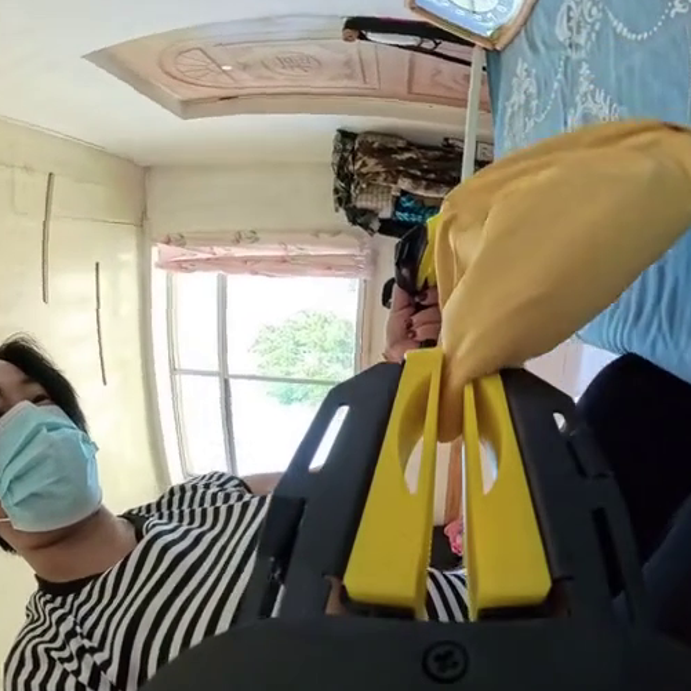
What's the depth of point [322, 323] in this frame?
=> 3.78 meters
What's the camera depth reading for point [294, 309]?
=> 3.79 meters
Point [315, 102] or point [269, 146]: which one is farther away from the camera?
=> point [269, 146]
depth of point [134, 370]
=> 3.88 meters
